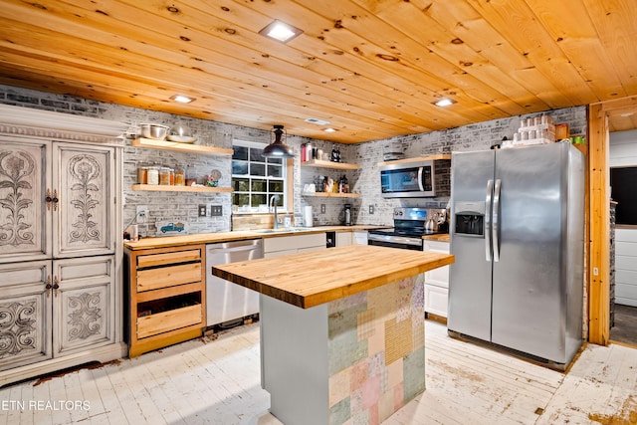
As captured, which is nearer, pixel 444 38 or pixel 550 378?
pixel 444 38

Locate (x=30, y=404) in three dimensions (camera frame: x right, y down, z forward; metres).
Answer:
(-2.06, 1.37, 2.38)

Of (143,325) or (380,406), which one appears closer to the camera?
(380,406)

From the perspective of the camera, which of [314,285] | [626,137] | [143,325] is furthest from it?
[626,137]

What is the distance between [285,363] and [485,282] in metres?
2.22

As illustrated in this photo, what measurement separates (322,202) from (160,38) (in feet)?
12.7

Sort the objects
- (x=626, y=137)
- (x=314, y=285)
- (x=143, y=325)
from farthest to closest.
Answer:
(x=626, y=137), (x=143, y=325), (x=314, y=285)

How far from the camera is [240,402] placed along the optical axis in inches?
94.8

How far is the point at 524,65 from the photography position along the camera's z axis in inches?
98.7

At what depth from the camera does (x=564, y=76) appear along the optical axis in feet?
8.87

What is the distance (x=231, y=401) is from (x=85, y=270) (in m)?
1.75

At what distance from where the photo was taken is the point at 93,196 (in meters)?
2.99

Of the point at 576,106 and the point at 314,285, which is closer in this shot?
the point at 314,285

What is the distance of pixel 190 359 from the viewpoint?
3.07 metres

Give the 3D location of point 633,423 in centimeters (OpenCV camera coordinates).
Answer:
(202, 135, 214)

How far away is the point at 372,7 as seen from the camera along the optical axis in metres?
1.77

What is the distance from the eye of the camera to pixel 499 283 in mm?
3146

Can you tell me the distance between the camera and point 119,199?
3.10 metres

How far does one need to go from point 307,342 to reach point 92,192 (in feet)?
8.02

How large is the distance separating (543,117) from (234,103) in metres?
3.20

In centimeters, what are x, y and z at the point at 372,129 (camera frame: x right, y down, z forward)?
(78, -119, 482)

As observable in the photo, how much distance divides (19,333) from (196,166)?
2330 mm

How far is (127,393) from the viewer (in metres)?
2.51
